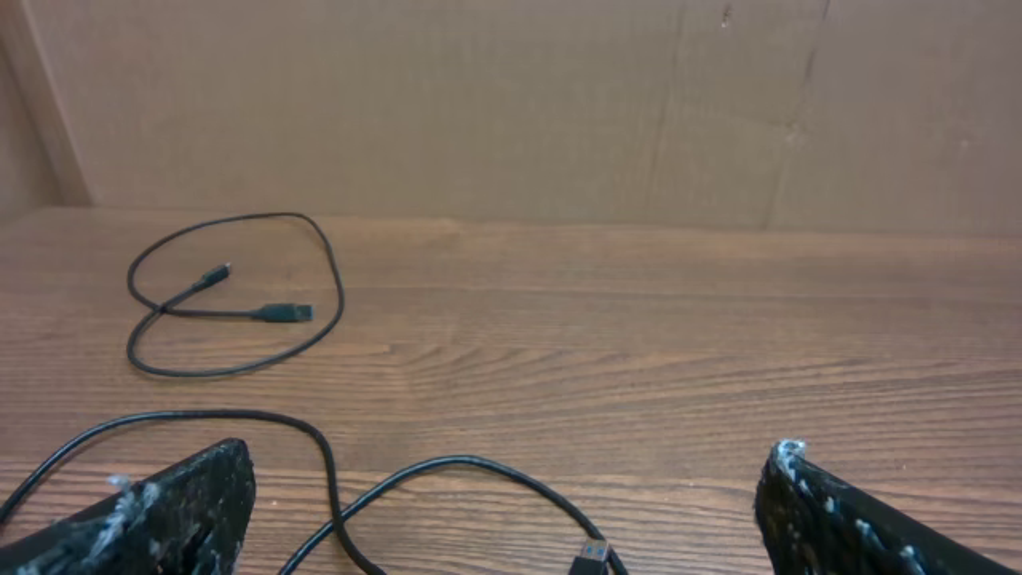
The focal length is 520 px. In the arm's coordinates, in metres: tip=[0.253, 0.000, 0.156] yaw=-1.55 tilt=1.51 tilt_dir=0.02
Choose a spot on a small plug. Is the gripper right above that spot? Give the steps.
Small plug: at (275, 312)
Spot straight below the gripper: below the picture
Gap right in the picture ≈ -0.191 m
Gap up in the picture ≈ 0.298 m
Picture right, in the arm's axes = (cos(yaw), sin(yaw)) = (cos(-1.55), sin(-1.55)) = (0.021, -1.000)
Picture up, in the arm's axes = (-sin(yaw), cos(yaw)) = (1.000, 0.021)
Move = gap right * picture right + gap up * picture up = -0.191 * (0.021, -1.000) + 0.298 * (1.000, 0.021) = (0.294, 0.197) m
Target = tip + move = (0.253, 0.000) + (0.294, 0.197) = (0.547, 0.197) m
Length of the move = sqrt(0.294^2 + 0.197^2) = 0.354 m
Lined up (within 0.02 m)? 0.354 >= 0.02, so no
